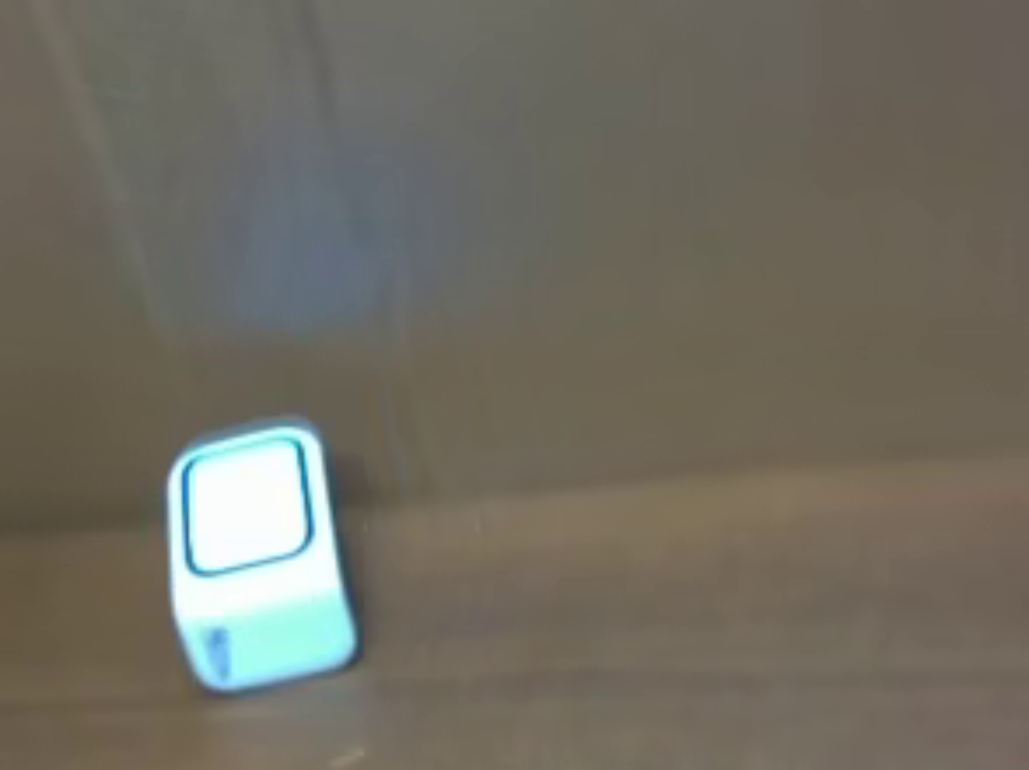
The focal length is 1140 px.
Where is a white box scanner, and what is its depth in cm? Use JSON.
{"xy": [260, 593], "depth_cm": 59.5}
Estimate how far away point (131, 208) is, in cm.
65.9
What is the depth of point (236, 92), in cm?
60.6
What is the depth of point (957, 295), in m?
0.59
